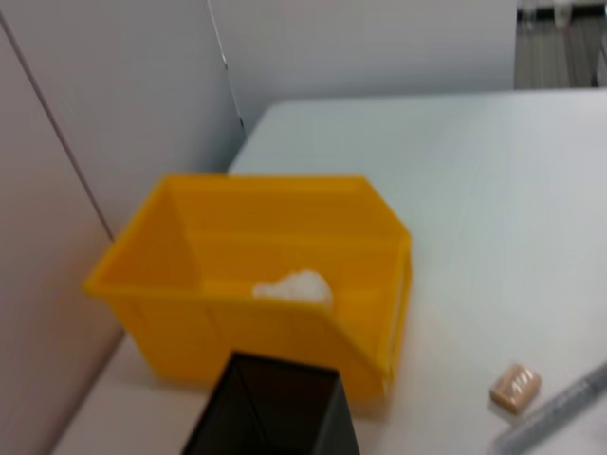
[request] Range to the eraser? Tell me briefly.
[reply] 408 millimetres from the camera.
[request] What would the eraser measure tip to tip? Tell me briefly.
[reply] Roughly 35 millimetres.
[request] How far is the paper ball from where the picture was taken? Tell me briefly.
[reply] I'd say 479 millimetres.
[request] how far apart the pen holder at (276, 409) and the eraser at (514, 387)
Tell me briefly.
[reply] About 169 millimetres.
